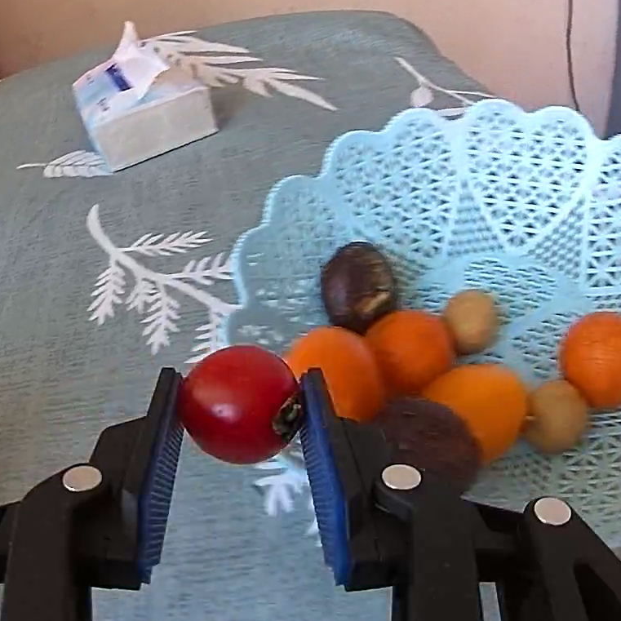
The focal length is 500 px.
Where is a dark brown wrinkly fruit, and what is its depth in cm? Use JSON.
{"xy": [357, 281], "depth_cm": 20.0}
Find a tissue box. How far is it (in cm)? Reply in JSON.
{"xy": [171, 116], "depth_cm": 36.1}
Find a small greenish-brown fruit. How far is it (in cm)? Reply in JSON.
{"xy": [557, 410], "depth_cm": 14.2}
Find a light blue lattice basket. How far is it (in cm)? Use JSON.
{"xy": [507, 201], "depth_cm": 23.0}
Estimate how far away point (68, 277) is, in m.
0.291
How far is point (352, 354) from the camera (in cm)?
15.8
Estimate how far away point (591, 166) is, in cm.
19.9
